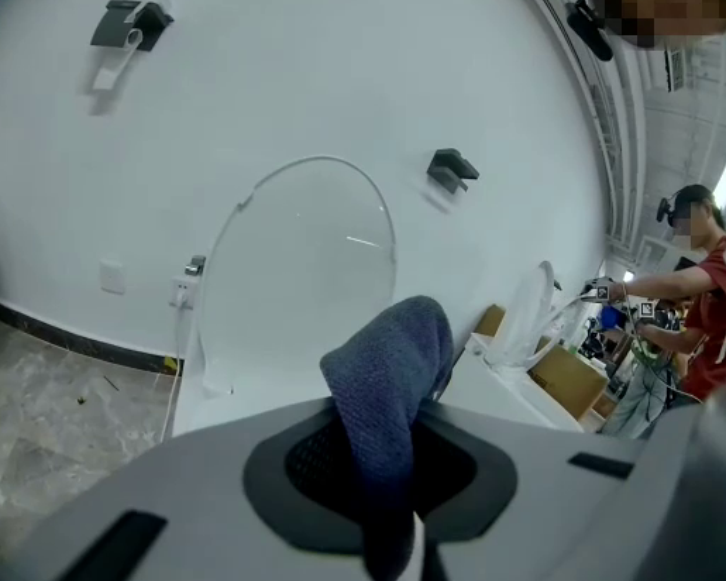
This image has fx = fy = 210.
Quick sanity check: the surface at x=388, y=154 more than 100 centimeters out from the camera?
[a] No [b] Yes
a
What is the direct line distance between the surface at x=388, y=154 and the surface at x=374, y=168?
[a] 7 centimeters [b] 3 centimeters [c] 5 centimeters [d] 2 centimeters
a
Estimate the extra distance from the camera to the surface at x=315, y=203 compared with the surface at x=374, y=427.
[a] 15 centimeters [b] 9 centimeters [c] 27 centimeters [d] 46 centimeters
c
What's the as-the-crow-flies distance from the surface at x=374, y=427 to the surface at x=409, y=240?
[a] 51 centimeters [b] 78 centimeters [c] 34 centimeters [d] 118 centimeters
b
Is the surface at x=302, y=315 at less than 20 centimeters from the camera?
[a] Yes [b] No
b
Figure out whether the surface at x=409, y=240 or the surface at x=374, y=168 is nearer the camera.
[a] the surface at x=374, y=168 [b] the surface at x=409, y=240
a
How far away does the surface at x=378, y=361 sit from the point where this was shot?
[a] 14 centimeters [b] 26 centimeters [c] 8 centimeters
c
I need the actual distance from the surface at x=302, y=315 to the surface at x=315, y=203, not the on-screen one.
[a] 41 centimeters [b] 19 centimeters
b
